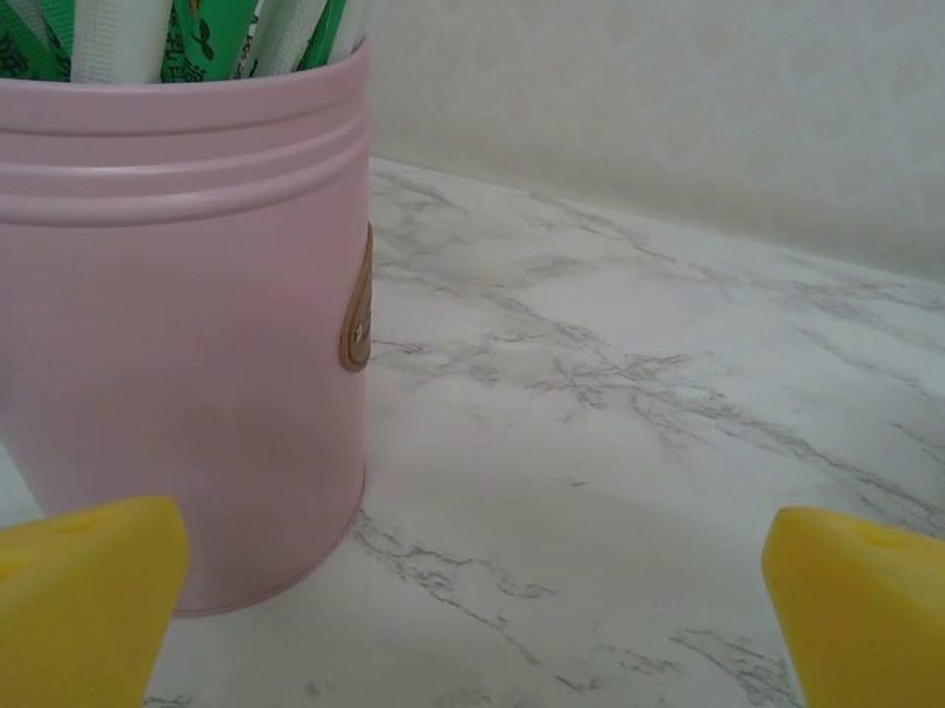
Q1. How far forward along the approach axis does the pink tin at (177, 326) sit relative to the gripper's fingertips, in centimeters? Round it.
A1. 3 centimeters or so.

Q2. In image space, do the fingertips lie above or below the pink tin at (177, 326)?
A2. The fingertips appear below the pink tin at (177, 326) in the picture.

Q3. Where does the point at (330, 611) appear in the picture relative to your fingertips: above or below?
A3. The point at (330, 611) appears below the fingertips in the picture.

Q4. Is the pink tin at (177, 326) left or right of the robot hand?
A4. Going by the photo, left.

